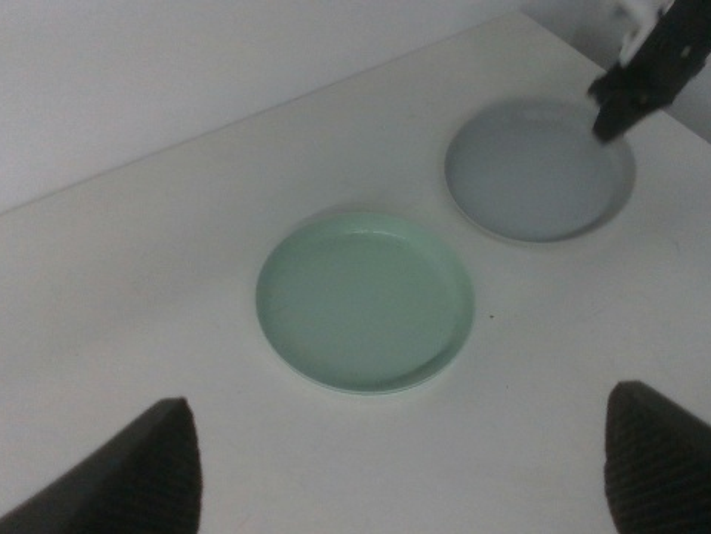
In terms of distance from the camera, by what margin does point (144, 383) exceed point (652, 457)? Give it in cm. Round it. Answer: about 44 centimetres
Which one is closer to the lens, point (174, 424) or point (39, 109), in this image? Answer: point (174, 424)
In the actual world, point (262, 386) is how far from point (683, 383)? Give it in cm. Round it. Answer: about 35 centimetres
